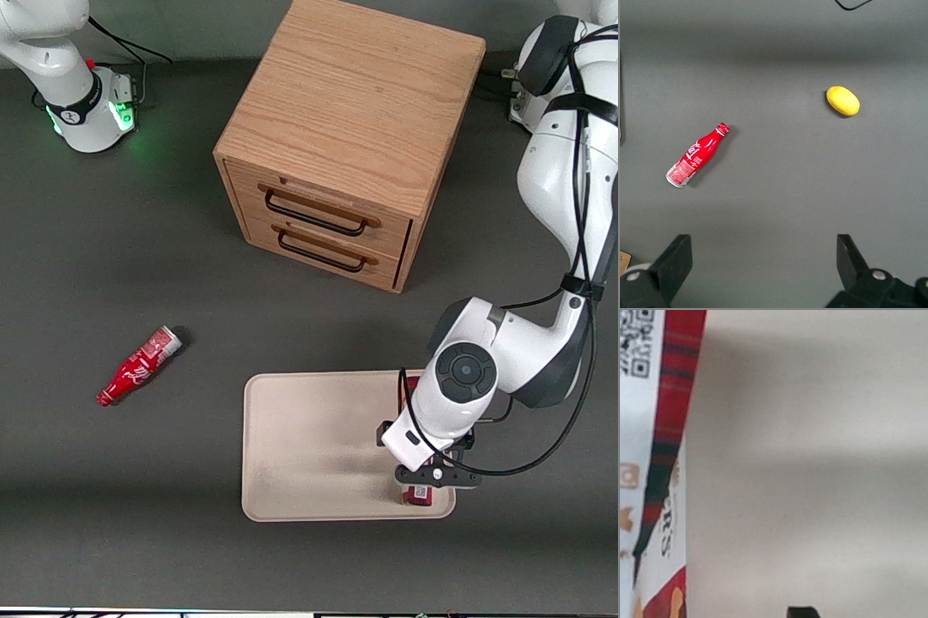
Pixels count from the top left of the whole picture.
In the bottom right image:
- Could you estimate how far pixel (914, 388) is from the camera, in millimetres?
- about 234 millimetres
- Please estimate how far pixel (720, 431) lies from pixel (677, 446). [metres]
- about 0.116 metres
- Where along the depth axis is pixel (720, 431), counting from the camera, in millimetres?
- about 219 millimetres
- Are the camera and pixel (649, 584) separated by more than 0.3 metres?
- nope
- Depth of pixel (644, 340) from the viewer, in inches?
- about 3.8 inches
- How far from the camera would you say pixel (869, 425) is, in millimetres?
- about 231 millimetres
